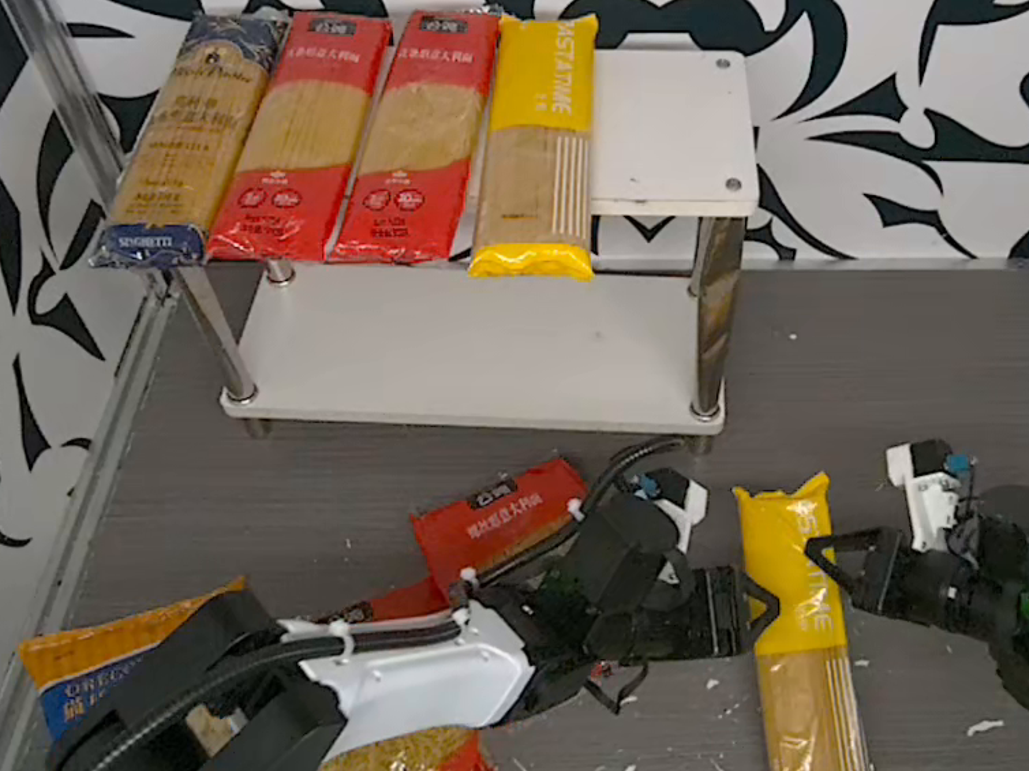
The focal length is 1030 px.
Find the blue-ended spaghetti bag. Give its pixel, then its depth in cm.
(183, 153), 80.1 cm
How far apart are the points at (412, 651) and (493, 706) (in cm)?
9.1
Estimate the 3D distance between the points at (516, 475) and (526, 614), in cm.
35.3
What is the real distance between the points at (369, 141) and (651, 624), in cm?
43.9
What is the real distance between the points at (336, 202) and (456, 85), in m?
0.16
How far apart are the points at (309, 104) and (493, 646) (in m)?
0.47
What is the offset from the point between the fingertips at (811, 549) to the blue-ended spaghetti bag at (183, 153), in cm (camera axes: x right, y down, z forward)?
-50.5, -32.3, -9.7
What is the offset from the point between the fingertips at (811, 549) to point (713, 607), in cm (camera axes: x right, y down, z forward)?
-9.9, 2.1, -13.2
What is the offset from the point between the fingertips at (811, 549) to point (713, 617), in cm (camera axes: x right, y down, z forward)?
-9.9, 2.8, -13.4
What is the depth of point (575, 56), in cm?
88.4
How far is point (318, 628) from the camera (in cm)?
52.5
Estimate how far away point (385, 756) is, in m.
0.84
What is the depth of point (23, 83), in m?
1.02
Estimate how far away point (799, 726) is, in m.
0.85
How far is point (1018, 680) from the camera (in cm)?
69.2
